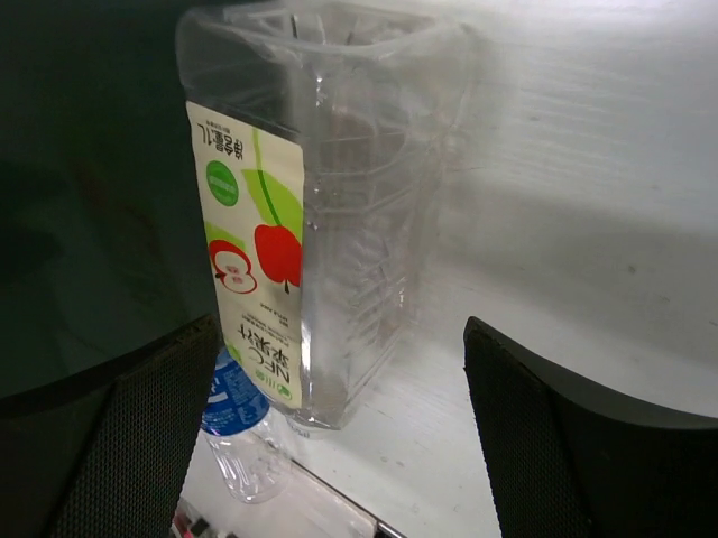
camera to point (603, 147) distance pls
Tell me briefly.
About 0.152m from the camera.
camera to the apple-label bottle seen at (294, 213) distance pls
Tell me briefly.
About 0.138m from the camera.
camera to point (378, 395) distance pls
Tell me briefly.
About 0.307m from the camera.
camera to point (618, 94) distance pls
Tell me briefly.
About 0.142m from the camera.
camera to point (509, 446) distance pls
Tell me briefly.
About 0.103m from the camera.
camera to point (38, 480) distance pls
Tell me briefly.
About 0.066m from the camera.
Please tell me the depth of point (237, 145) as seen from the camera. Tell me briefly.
0.138m from the camera.
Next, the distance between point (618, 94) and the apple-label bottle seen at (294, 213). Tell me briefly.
My estimate is 0.112m.
